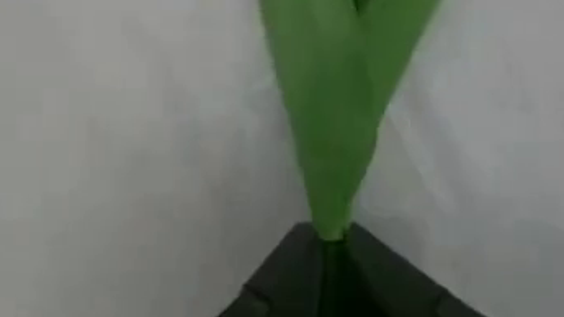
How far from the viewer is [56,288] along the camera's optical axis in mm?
113

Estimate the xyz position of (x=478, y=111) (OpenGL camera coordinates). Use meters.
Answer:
(0.042, 0.010, -0.114)

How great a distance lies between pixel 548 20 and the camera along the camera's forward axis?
0.11 metres

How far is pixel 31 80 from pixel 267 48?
0.05m

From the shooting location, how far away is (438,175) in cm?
11.3

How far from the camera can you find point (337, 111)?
0.356ft

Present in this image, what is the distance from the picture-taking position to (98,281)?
11.3 centimetres

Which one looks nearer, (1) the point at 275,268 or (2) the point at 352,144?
(1) the point at 275,268

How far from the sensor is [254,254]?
113mm

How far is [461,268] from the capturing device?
4.42 inches

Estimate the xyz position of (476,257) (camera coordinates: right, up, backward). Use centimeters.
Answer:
(4.1, -2.1, -11.2)

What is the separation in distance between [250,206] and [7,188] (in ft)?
0.17

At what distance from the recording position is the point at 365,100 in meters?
0.11

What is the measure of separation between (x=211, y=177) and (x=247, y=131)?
1.3cm

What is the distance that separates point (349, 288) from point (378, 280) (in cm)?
1.1

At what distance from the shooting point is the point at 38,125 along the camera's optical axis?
0.376 feet

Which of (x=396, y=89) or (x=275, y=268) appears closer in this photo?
(x=275, y=268)

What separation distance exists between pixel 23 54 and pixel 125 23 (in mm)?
23

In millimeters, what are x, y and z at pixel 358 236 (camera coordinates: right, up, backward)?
(14, -14, -96)
